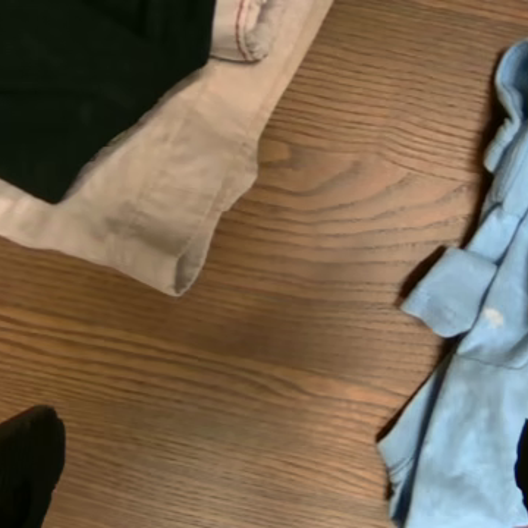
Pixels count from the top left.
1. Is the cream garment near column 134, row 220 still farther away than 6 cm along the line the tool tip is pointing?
yes
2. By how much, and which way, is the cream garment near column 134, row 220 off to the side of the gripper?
left: 67 mm
